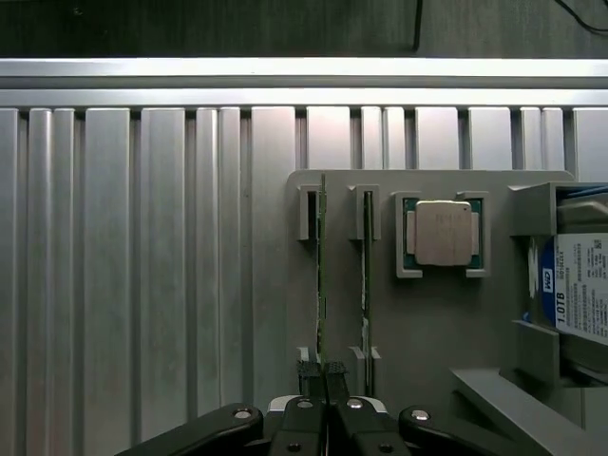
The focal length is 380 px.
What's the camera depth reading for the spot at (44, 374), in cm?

Somewhere near 26.0 centimeters.

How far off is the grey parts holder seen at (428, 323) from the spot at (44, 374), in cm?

It comes to 27.2 centimeters.

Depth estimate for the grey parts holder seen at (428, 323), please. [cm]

The camera is 26.0 centimeters from the grey parts holder seen at (428, 323).

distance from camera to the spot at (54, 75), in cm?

Roughly 26.7 centimeters from the viewpoint.

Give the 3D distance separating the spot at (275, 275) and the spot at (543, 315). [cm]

That's roughly 18.0 centimeters.

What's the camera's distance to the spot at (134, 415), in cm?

About 26.3 centimeters from the camera.

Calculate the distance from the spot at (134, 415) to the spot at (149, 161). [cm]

Straight line: 18.1 centimeters.

